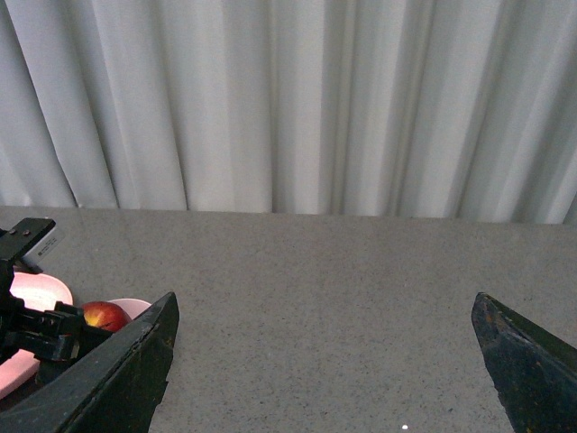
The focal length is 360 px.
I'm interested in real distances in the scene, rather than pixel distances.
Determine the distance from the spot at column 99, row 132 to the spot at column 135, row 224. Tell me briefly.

~184 mm

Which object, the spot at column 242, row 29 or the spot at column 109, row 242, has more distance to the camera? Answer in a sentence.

The spot at column 109, row 242 sits farther back.

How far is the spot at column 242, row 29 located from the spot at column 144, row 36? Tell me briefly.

~153 mm

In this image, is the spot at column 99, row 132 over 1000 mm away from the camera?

no

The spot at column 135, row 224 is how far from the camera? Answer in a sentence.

It's roughly 685 mm from the lens.

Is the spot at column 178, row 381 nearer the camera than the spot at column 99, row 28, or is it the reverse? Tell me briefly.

The spot at column 178, row 381, I think.

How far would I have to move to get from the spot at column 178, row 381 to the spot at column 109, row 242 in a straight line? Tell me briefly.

About 336 mm apart.

